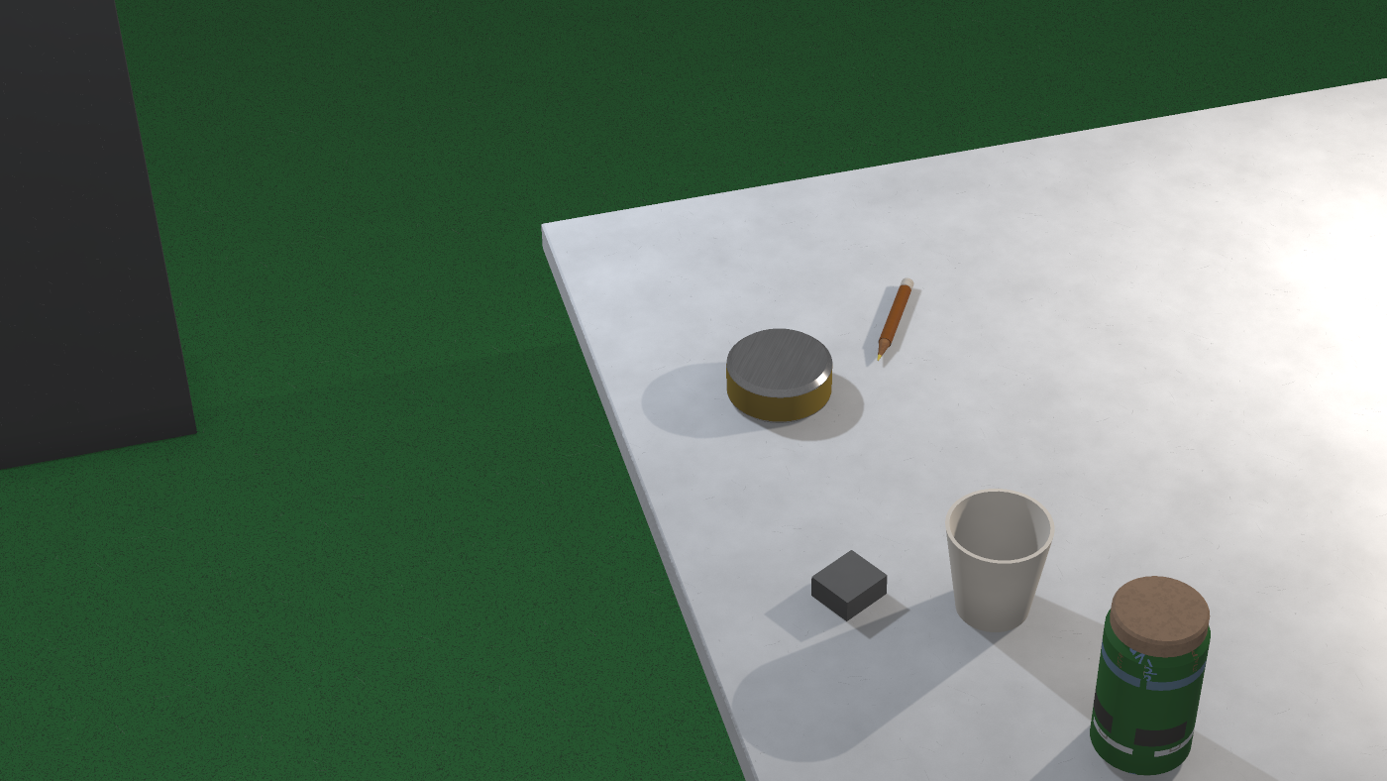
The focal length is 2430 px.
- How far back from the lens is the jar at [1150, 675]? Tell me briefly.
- From the lens, the jar at [1150, 675] is about 158 centimeters away.
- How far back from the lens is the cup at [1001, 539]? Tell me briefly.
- From the lens, the cup at [1001, 539] is about 178 centimeters away.
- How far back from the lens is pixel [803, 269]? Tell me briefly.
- From the lens, pixel [803, 269] is about 209 centimeters away.
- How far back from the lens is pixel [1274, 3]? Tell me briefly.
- From the lens, pixel [1274, 3] is about 376 centimeters away.
